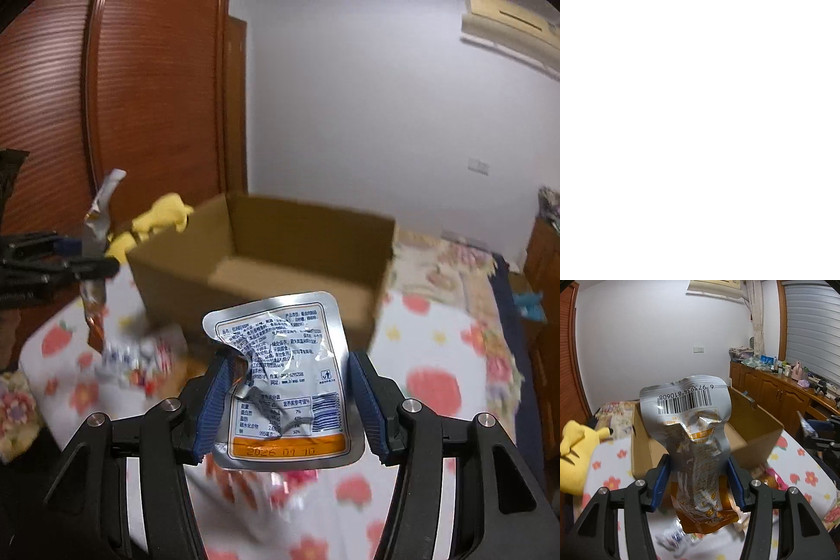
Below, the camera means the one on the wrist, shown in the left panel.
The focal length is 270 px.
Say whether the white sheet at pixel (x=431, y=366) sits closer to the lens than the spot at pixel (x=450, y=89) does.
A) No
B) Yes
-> B
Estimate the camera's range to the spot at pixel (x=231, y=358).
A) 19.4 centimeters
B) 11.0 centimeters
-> B
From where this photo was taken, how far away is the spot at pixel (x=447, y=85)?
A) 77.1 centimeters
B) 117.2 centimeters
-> B
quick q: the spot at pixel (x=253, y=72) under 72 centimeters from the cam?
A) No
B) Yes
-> A
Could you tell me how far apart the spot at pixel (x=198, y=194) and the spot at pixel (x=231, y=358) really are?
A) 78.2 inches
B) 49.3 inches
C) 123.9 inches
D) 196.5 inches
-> B
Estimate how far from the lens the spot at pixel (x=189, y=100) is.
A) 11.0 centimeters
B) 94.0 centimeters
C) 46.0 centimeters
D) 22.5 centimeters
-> B
